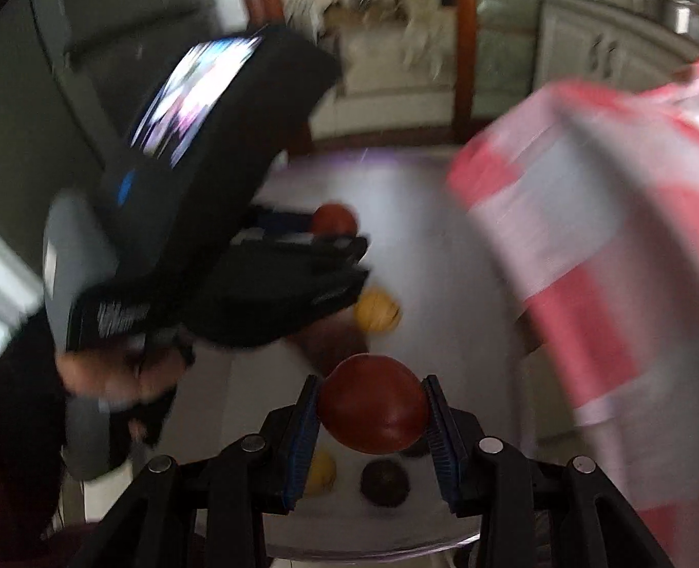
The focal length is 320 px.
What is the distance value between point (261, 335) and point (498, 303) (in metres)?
0.16

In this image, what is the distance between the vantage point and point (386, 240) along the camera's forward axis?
36.8 cm

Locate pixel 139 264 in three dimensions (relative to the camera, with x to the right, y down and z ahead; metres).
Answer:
(-0.055, -0.006, 0.070)

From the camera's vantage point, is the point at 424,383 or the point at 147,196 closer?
the point at 147,196

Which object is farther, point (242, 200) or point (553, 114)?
point (553, 114)

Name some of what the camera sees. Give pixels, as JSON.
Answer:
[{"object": "dark sleeve", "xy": [5, 403]}]

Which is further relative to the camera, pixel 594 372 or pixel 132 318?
pixel 594 372

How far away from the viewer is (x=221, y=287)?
3.50 inches

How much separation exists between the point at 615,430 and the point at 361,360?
0.375ft

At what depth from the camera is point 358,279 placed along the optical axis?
0.13 m

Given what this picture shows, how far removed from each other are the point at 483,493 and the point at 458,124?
1.54m

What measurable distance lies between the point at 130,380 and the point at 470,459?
0.10 metres

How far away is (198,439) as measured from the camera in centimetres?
24.2

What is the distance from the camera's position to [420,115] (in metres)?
1.51

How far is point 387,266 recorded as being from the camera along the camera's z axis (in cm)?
34.7

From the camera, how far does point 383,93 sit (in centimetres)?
176.4

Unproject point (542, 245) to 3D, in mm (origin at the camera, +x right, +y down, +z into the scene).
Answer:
(90, -20, 129)

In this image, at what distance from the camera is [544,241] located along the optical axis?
128 millimetres
